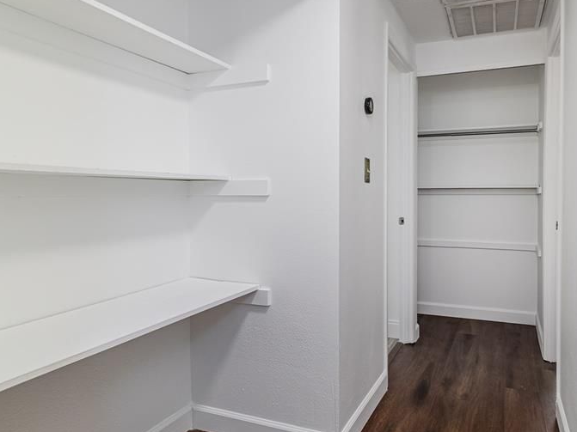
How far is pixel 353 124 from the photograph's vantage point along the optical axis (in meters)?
2.22

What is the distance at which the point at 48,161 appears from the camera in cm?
166

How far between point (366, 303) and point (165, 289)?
1.02 m

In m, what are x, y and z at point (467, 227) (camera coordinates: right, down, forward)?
(1.66, 0.10, 4.33)

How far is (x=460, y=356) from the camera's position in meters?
3.35

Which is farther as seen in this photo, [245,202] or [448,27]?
[448,27]

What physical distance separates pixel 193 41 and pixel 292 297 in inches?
52.1

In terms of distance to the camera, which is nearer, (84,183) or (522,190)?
(84,183)

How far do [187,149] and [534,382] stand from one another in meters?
2.49

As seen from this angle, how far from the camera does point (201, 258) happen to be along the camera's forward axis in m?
2.35

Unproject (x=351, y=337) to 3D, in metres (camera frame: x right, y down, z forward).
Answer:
(0.30, 0.58, 2.24)

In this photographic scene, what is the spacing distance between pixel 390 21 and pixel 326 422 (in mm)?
2312

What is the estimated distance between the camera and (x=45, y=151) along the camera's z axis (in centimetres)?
165

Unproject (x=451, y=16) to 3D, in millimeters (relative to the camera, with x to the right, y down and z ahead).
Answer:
(1097, -1336, 3103)

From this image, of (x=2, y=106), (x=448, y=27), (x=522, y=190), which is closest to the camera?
(x=2, y=106)

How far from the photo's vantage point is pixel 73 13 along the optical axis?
5.05 feet

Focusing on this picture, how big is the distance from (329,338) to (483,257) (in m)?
2.72

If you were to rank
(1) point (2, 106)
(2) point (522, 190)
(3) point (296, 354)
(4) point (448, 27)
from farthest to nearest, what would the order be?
(2) point (522, 190)
(4) point (448, 27)
(3) point (296, 354)
(1) point (2, 106)

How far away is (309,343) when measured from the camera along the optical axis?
6.95ft

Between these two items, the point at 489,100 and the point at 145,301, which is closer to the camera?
the point at 145,301

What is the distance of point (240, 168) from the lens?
7.35 feet

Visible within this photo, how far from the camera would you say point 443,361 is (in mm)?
3282

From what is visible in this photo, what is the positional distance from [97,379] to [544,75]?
3410 millimetres
